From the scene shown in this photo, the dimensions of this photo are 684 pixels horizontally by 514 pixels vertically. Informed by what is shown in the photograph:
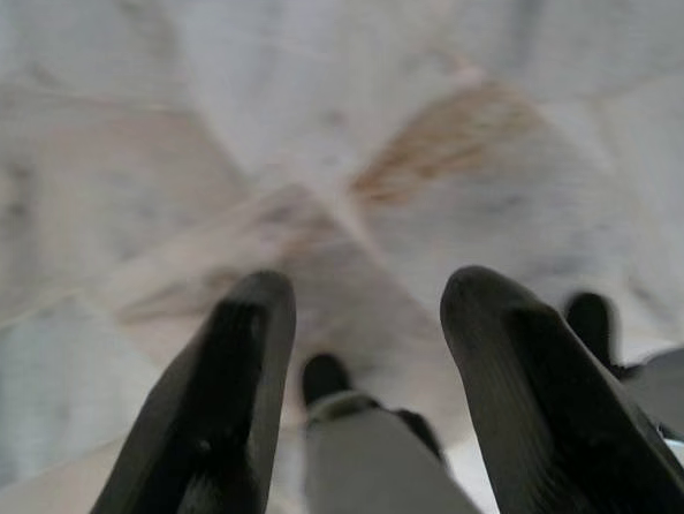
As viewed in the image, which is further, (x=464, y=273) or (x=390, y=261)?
(x=390, y=261)

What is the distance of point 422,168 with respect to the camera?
695 millimetres

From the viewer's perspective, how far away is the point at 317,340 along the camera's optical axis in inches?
26.17

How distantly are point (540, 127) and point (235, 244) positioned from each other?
0.52 m

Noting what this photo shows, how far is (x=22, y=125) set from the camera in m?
0.81

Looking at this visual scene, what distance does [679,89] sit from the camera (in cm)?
80.8

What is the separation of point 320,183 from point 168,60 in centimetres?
36.5

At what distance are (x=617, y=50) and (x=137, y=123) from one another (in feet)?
2.73

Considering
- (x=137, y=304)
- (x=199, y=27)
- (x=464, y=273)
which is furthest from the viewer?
(x=199, y=27)

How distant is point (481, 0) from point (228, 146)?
19.31 inches

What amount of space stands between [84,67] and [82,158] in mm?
167

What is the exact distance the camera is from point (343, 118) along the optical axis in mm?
700

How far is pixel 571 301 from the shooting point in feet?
2.20

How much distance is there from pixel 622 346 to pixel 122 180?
80.2cm

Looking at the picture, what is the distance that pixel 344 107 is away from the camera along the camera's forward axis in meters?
0.70

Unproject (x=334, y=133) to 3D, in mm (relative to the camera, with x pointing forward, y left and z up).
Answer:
(695, 11, 184)

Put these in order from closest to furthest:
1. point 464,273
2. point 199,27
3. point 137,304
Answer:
point 464,273 < point 137,304 < point 199,27

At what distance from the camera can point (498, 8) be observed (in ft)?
2.57

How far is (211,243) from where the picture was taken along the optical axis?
26.66 inches

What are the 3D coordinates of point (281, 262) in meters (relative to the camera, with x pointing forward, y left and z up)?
(0.670, 0.086, -0.007)

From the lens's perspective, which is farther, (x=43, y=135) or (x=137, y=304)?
(x=43, y=135)

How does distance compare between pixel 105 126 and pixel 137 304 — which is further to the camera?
pixel 105 126

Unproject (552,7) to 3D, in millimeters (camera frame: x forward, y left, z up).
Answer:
(800, -361, 429)
